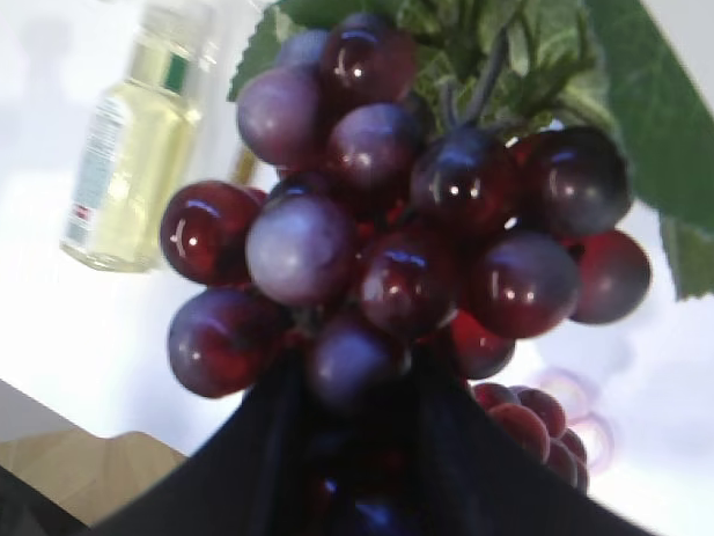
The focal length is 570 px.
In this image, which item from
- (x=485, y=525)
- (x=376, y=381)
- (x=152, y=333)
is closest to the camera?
(x=485, y=525)

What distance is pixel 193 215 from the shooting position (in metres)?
0.107

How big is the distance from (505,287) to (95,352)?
48.5 cm

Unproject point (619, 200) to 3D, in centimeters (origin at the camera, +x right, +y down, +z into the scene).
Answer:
(4.6, -1.2, 10.0)

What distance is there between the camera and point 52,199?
21.17 inches

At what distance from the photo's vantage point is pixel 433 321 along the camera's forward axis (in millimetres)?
95

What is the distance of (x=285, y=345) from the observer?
0.366 ft

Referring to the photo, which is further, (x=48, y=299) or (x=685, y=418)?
(x=48, y=299)

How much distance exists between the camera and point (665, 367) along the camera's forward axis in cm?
29.9

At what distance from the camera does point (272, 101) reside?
0.361 ft

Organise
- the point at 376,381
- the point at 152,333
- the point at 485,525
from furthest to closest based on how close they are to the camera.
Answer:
the point at 152,333, the point at 376,381, the point at 485,525

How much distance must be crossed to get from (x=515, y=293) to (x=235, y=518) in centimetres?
5.8

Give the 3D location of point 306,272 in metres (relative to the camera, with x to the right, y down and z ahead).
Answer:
(-0.009, 0.001, 0.096)

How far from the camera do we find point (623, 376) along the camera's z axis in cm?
30.9

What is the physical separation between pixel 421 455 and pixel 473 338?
0.028 metres

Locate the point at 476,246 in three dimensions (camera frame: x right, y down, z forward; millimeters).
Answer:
(22, -4, 104)

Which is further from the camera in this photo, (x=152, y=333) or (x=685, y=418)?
(x=152, y=333)

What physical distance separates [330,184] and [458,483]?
0.059 metres

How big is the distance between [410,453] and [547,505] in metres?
0.039

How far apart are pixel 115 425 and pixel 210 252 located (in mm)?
444

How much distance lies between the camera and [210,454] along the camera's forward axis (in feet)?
0.262

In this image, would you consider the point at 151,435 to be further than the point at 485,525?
Yes

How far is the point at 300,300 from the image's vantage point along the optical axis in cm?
10.0
